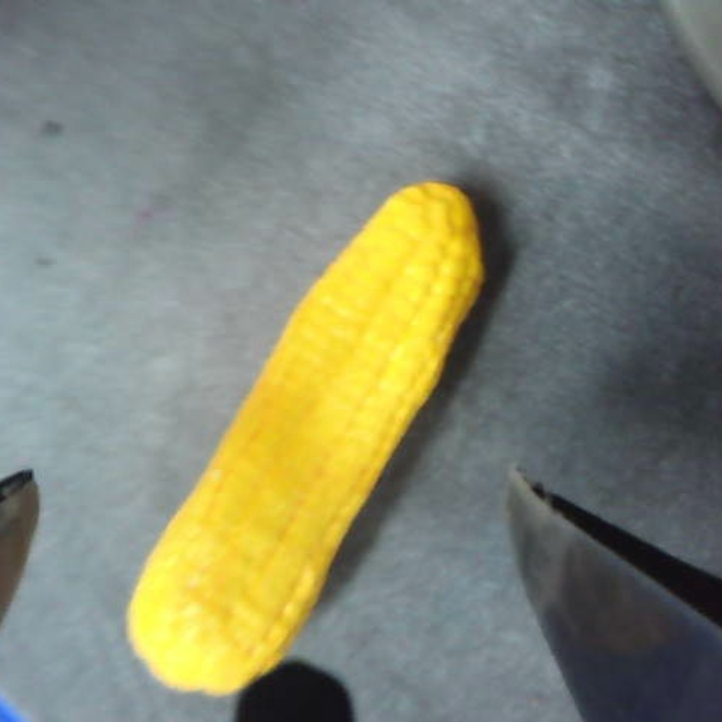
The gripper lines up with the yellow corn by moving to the left.
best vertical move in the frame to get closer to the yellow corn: down
